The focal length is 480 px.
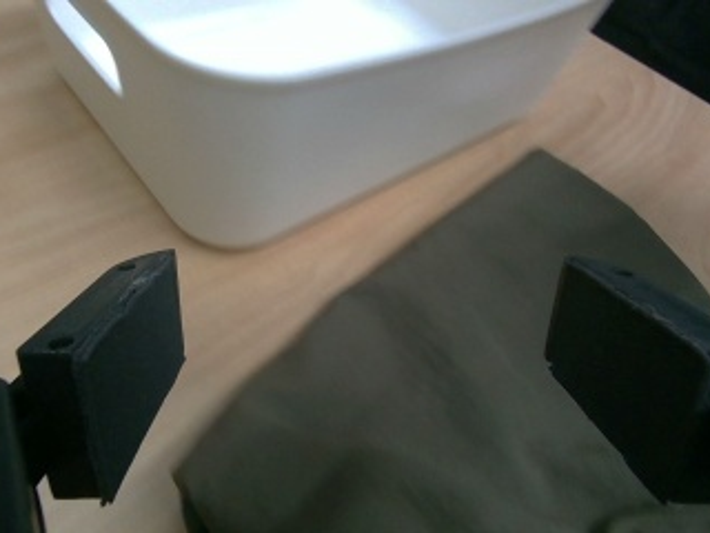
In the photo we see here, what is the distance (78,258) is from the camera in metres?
0.194

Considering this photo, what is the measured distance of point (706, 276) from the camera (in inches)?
10.96

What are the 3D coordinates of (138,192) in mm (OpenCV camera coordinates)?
(-103, -35, 222)

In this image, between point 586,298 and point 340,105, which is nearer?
point 586,298

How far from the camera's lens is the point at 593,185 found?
0.252 meters

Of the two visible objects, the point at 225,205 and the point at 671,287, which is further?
the point at 671,287

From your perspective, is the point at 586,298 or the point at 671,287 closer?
the point at 586,298

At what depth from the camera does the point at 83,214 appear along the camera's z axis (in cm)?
20.8

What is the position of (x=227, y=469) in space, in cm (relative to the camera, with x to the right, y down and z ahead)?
(-4.2, 6.7, 15.6)

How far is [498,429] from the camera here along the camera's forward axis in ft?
0.599

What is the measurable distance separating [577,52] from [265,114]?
36.8 cm

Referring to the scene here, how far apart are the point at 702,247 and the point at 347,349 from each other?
0.236m

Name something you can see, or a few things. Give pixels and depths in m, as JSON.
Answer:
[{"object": "cloth", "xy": [471, 367], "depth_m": 0.193}, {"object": "bin", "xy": [296, 134], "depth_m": 0.163}]

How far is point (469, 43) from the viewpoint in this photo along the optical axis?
0.187m

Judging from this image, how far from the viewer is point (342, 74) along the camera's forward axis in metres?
0.151

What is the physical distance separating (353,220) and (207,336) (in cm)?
9.5

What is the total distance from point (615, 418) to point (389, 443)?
100mm

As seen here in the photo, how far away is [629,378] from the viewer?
0.263 ft
